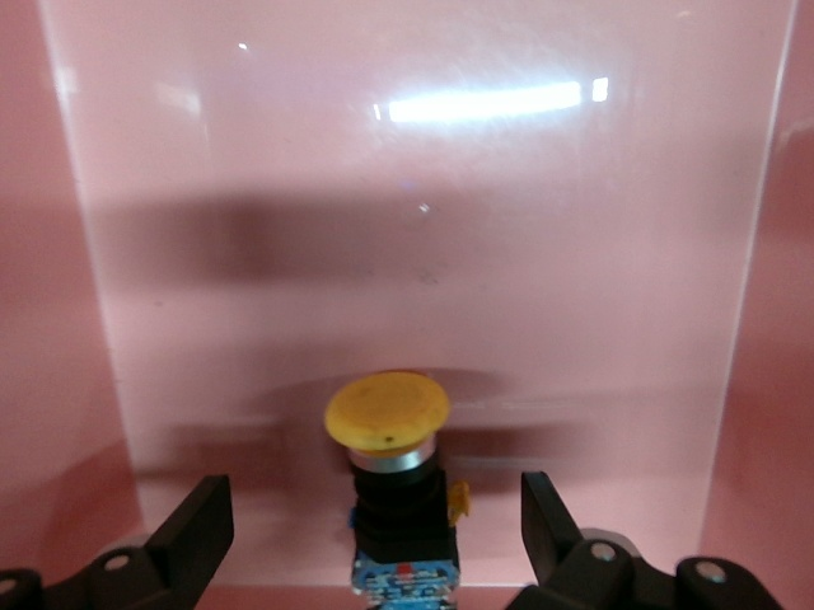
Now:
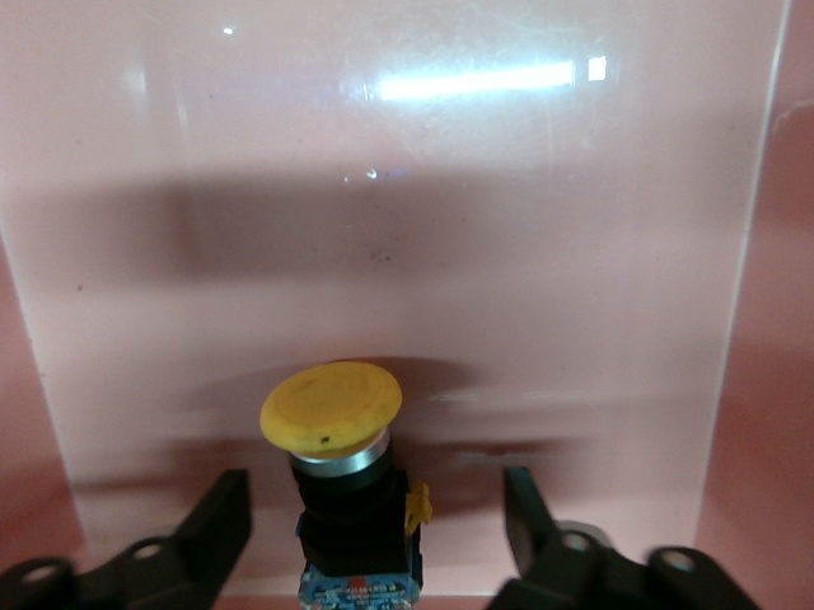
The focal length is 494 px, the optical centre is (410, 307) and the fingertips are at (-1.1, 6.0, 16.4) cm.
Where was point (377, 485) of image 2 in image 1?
[426, 481]
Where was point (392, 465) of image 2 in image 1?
[437, 465]
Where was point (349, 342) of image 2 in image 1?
[397, 355]
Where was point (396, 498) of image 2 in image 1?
[440, 494]
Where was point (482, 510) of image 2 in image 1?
[512, 506]
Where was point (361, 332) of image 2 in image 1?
[409, 346]
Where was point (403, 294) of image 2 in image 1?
[446, 312]
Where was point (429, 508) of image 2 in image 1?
[469, 503]
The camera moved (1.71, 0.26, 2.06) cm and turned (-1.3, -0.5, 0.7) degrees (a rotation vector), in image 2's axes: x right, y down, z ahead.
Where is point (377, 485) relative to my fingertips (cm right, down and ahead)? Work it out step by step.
In image 1: (426, 481)
Lens distortion: small
With the camera's turn undone = (426, 481) rotated by (1.3, 0.5, -0.7) degrees = (432, 468)
Disparity in x = 432 - 377 = 55 px
Pixels from centre = 432 - 410 = 22 px
Depth = (focal length × move right - pixels from centre × move ahead) / disparity = (494 × 1.71 - 22 × 2.06) / 55 = (844.74 - 45.32) / 55 = 799.42 / 55 = 14.5 cm
Right of the camera = (x - centre x) × depth / focal length = (377 - 410) × 14.5 / 494 = -1.0 cm
Down from the camera = (y - centre y) × depth / focal length = (485 - 307) × 14.5 / 494 = 5.2 cm
Offset = (right, down, depth) - fingertips = (-1.0, 5.2, 14.5) - (-1.1, 6.0, 16.4) = (0.1, -0.8, -1.9) cm
Would the fingertips close on that exact spot? yes
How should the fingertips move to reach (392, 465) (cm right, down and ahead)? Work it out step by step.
In image 1: (437, 465)
Lens distortion: small
With the camera's turn undone = (437, 465) rotated by (1.3, 0.5, -0.7) degrees = (443, 452)
Disparity in x = 443 - 392 = 51 px
Pixels from centre = 443 - 410 = 33 px
Depth = (focal length × move right - pixels from centre × move ahead) / disparity = (494 × 1.71 - 33 × 2.06) / 51 = (844.74 - 67.98) / 51 = 776.76 / 51 = 15.2 cm
Right of the camera = (x - centre x) × depth / focal length = (392 - 410) × 15.2 / 494 = -0.6 cm
Down from the camera = (y - centre y) × depth / focal length = (465 - 307) × 15.2 / 494 = 4.9 cm
Offset = (right, down, depth) - fingertips = (-0.6, 4.9, 15.2) - (-1.1, 6.0, 16.4) = (0.5, -1.1, -1.2) cm
Would the fingertips close on that exact spot? maybe
